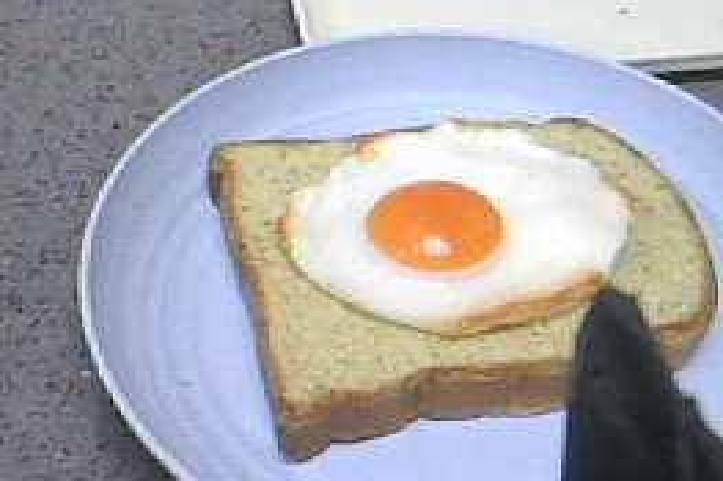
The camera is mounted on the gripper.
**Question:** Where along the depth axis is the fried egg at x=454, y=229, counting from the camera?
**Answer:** It's 40.0cm away.

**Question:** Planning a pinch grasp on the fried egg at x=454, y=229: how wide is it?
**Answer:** Just about 9.6cm.

